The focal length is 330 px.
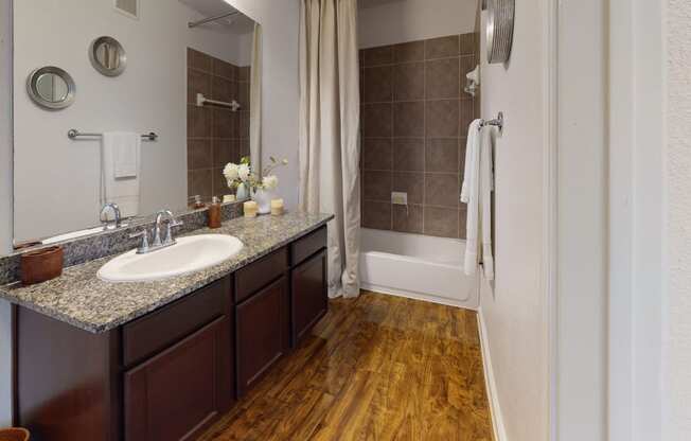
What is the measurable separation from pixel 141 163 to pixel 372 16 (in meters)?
2.77

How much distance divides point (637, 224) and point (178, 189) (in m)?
1.93

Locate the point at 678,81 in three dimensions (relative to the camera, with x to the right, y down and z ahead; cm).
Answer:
(38, -16, 38)

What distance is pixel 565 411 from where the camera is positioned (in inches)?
17.9

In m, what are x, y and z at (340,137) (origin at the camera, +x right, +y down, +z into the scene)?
(-0.04, -0.70, 2.81)

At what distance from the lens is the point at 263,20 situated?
240cm

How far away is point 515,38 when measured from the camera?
1.09 meters

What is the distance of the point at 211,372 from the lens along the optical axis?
4.31 feet

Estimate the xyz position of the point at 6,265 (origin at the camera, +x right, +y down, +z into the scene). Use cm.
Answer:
(-116, 15, 114)

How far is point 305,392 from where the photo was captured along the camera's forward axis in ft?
5.67

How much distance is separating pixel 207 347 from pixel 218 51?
5.66 feet

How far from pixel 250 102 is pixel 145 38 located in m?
0.75

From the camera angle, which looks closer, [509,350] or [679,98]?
[679,98]

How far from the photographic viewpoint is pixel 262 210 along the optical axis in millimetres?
2354

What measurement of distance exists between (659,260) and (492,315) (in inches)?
58.8

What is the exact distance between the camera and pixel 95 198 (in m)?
1.43

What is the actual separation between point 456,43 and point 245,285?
2.86m

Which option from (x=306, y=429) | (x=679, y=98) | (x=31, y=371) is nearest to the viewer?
(x=679, y=98)

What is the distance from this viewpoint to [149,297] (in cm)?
106

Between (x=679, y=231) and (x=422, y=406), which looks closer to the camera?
(x=679, y=231)

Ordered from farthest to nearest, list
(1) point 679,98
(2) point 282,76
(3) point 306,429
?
(2) point 282,76 → (3) point 306,429 → (1) point 679,98

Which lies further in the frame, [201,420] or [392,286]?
[392,286]

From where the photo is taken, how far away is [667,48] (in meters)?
0.38
